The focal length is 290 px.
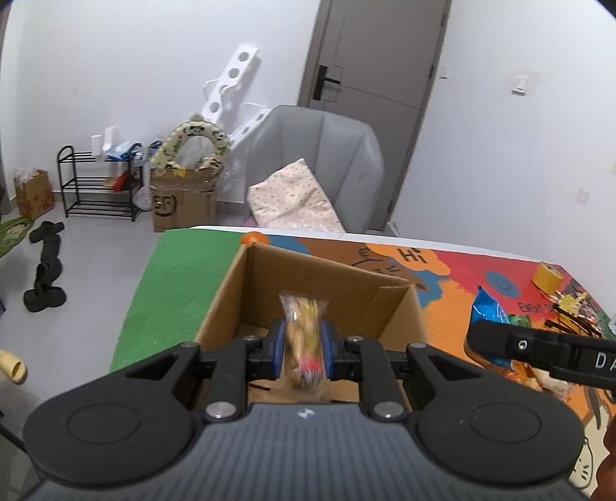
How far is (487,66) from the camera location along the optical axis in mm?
1065

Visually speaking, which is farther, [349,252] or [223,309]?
[349,252]

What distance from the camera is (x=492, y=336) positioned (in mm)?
120

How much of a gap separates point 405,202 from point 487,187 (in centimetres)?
80.7

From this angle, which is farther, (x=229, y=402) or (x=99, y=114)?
(x=99, y=114)

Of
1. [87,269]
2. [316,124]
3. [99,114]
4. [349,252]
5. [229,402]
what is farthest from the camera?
[99,114]

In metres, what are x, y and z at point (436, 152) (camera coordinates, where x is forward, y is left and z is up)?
(1.616, -0.834, 0.674)

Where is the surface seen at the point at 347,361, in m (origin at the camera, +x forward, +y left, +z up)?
(0.099, -0.015, -0.038)

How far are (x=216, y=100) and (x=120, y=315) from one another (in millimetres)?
1257

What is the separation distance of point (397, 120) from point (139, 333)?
1.983m

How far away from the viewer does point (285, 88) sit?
1554 millimetres

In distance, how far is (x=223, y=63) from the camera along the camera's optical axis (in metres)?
1.386

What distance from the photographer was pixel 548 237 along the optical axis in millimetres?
825

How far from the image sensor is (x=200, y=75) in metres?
1.399

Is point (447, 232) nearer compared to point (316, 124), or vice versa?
point (316, 124)

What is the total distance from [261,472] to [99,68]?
2.165 metres

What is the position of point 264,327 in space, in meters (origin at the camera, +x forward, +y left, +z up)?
(0.293, 0.043, -0.073)

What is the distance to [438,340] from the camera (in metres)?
0.337

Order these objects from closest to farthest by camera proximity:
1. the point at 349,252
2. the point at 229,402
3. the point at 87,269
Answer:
1. the point at 229,402
2. the point at 349,252
3. the point at 87,269

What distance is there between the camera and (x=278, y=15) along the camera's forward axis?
125.9cm

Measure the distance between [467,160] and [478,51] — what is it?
2.312 feet

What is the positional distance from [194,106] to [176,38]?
0.491 meters

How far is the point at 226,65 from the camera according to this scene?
139.8 centimetres
